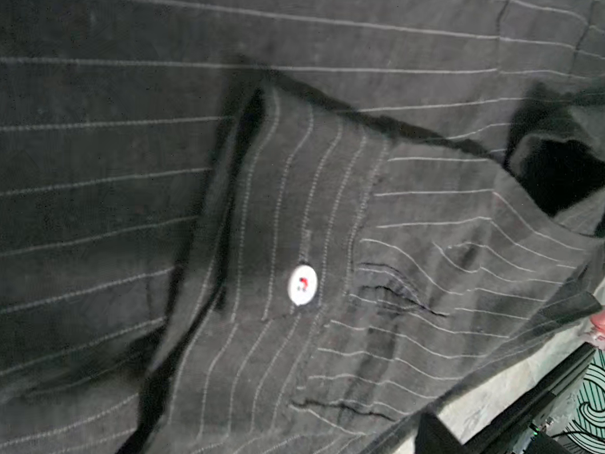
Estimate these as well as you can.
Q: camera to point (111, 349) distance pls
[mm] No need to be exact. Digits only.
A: 103
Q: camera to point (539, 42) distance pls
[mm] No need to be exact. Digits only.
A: 163
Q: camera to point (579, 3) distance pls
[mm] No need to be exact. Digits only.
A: 172
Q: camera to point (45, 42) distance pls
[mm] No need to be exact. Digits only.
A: 71
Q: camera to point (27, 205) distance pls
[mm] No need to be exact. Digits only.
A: 79
